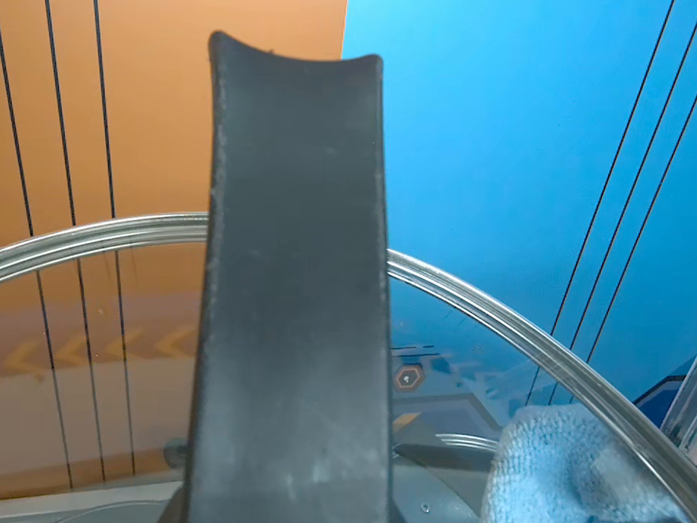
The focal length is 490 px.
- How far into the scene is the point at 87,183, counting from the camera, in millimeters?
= 405
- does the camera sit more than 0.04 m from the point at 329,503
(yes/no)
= yes
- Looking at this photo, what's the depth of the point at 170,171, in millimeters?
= 423
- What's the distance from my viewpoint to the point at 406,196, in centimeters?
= 51.3
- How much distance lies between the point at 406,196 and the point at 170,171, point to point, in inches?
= 9.4
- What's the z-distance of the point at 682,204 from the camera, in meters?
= 0.632
